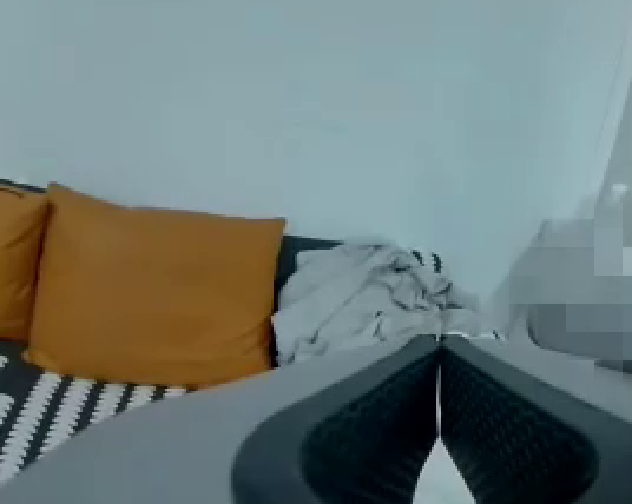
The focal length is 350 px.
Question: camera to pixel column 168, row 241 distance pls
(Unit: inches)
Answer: about 30.4 in

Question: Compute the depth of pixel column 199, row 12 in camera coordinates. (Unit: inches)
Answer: about 28.7 in

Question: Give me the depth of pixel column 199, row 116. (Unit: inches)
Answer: about 32.4 in

